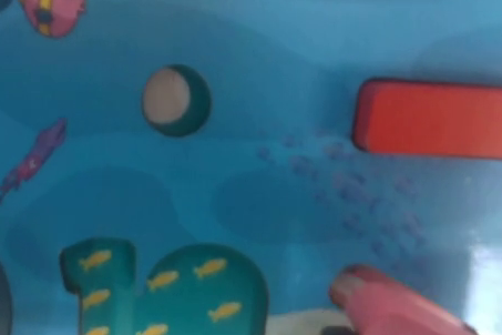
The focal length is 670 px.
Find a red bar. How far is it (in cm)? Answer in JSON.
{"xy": [451, 118], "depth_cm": 12.1}
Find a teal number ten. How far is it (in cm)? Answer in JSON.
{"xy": [166, 325], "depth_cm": 14.1}
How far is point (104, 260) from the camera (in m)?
0.14
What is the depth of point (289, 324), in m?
0.14
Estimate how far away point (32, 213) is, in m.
0.13
